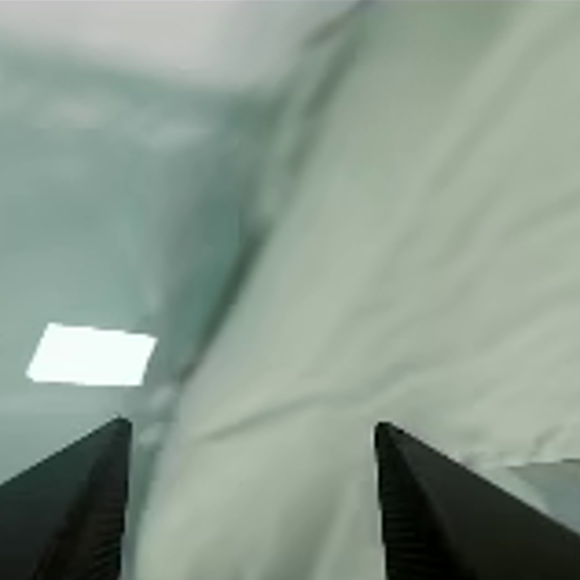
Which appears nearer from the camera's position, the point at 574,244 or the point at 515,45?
the point at 515,45

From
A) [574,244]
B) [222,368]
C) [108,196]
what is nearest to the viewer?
[108,196]

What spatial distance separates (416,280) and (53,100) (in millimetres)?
177

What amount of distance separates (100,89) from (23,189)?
0.037 m

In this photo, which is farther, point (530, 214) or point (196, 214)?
point (530, 214)

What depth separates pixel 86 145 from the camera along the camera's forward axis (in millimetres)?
266

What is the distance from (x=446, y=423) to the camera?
0.441 metres

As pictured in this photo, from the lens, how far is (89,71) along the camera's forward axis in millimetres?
256

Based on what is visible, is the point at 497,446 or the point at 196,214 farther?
the point at 497,446

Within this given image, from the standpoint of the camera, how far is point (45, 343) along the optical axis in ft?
0.964

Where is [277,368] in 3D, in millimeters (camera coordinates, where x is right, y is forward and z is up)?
(-5, 356, -32)

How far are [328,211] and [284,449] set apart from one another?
116 millimetres

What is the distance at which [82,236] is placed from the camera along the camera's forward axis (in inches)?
11.04

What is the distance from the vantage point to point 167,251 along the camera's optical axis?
300mm

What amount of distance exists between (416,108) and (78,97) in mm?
127

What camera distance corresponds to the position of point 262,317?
13.29 inches

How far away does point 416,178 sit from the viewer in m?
0.343

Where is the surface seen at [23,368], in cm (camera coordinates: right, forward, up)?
(-9.0, 29.5, -2.7)

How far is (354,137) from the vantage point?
1.040ft

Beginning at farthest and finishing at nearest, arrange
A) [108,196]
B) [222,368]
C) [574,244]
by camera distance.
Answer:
[574,244]
[222,368]
[108,196]

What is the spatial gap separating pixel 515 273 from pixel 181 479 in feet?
0.579

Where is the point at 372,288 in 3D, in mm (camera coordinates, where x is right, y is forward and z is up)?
(34, 362, 1)
